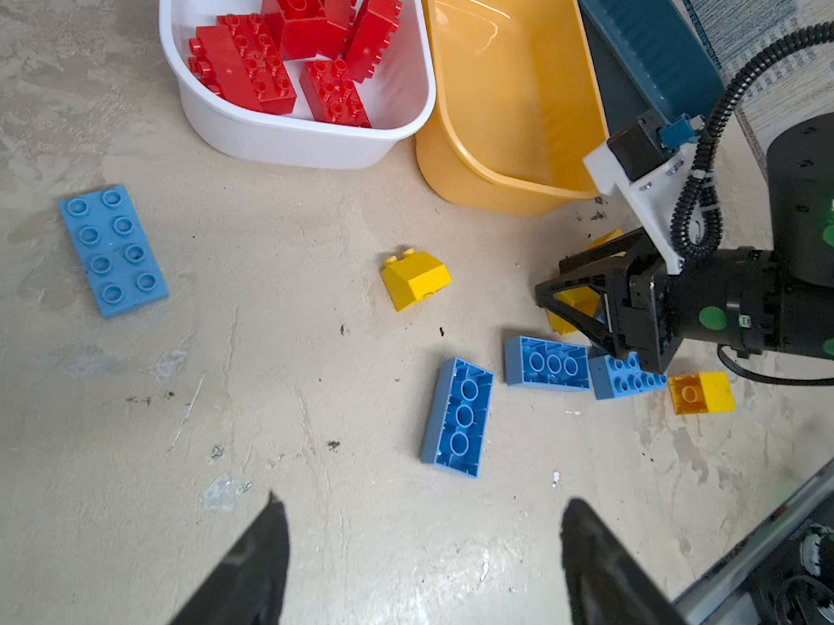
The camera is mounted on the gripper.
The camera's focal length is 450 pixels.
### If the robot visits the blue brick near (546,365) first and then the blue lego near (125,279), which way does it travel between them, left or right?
left

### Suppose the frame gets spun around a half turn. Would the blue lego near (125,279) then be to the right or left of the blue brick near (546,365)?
right

